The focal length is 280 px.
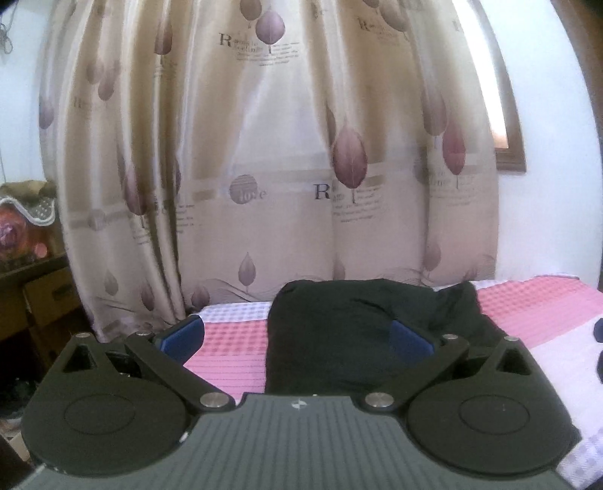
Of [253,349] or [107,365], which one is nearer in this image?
[107,365]

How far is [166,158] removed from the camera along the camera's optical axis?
69.3 centimetres

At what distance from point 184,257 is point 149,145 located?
34.8 centimetres

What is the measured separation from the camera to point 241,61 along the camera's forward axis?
0.65 metres

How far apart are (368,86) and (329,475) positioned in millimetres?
744

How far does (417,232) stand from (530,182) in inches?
17.09

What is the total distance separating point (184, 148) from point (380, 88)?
21.11 inches

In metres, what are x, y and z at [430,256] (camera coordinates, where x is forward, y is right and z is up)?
(0.692, 0.347, -0.014)

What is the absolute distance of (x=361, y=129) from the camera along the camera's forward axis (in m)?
0.61

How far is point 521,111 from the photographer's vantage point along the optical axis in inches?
22.60

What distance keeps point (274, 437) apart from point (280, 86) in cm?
78.4

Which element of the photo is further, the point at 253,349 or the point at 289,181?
the point at 289,181

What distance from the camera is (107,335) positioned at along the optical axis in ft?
2.62

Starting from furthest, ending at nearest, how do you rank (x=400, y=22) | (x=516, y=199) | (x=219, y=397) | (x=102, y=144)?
(x=102, y=144) > (x=516, y=199) > (x=400, y=22) > (x=219, y=397)

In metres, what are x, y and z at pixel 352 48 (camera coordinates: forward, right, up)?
(0.563, 0.130, 0.514)

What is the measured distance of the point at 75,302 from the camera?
2.326 feet

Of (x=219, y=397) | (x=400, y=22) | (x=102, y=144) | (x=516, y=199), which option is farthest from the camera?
(x=102, y=144)

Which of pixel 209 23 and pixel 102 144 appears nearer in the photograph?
pixel 209 23

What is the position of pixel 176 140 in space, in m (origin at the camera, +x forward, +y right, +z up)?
(0.659, -0.335, 0.300)

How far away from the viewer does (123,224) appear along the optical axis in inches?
30.87

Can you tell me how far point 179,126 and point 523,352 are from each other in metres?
0.80

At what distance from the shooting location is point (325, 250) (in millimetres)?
740

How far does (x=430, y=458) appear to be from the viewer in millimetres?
39
